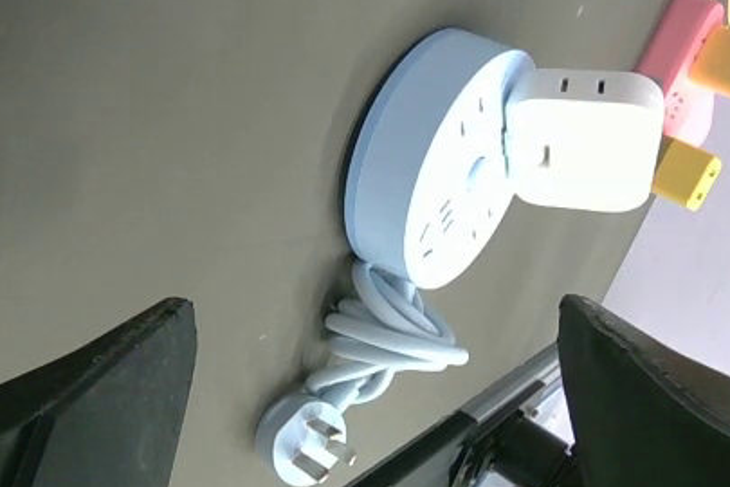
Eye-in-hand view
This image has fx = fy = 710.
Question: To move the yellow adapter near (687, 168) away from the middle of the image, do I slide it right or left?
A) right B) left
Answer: A) right

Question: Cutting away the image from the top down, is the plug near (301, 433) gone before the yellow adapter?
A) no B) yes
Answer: A) no

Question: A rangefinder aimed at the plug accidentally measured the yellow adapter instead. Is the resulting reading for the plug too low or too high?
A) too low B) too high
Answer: B) too high

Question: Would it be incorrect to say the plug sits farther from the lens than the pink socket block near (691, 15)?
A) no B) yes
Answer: B) yes

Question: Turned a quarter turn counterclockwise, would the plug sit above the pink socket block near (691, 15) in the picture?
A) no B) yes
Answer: A) no

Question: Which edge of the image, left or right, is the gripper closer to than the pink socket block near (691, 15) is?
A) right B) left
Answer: B) left

